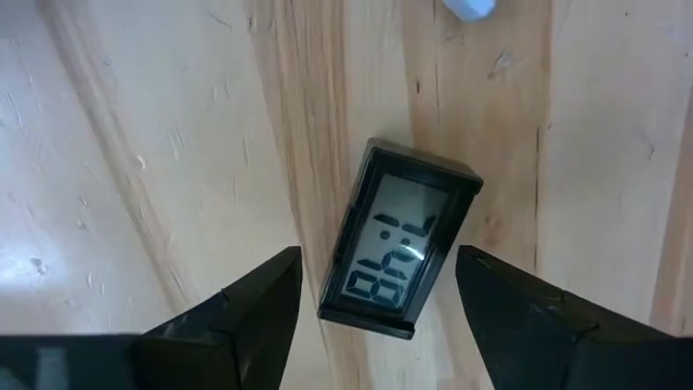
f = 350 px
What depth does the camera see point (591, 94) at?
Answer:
4.2 inches.
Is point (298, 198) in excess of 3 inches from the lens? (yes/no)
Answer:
Yes.
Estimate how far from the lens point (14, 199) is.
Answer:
4.7 inches.
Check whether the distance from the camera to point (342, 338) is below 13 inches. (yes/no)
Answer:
Yes.
